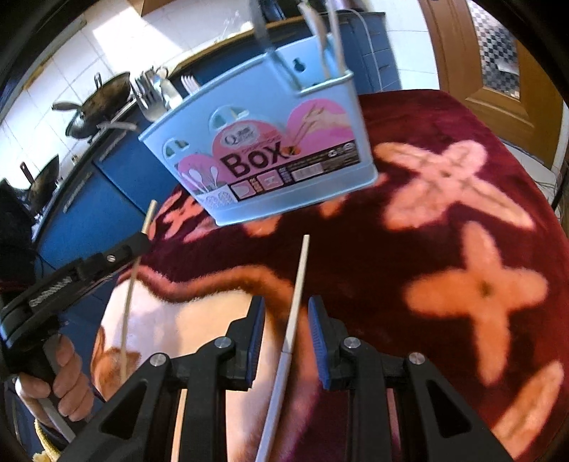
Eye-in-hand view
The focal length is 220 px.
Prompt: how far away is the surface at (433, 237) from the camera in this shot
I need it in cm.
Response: Close to 12.7cm.

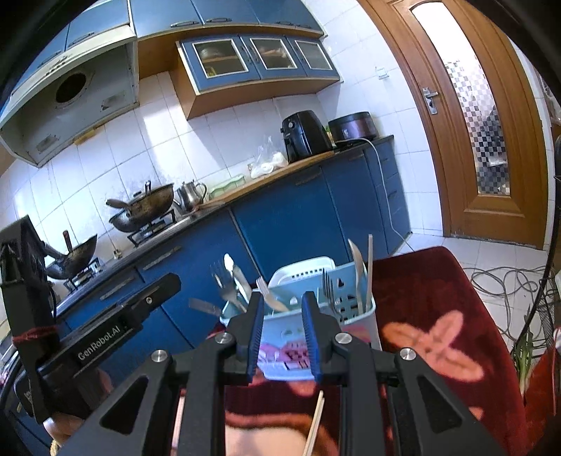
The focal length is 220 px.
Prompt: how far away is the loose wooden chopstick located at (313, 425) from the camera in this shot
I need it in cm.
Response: Close to 19.0cm.

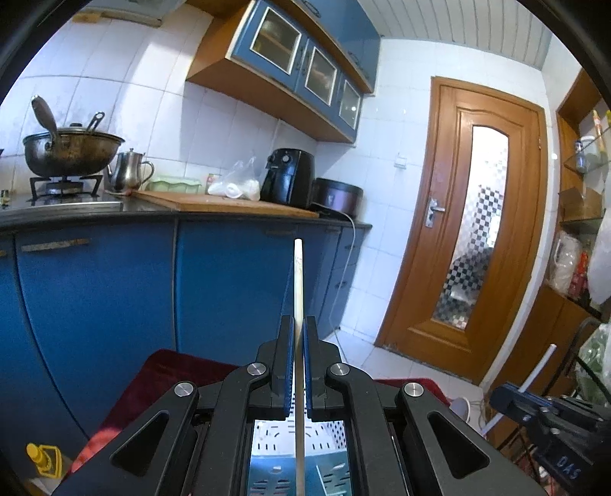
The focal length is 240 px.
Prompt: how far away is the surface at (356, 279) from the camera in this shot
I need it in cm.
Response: Close to 157.2cm.

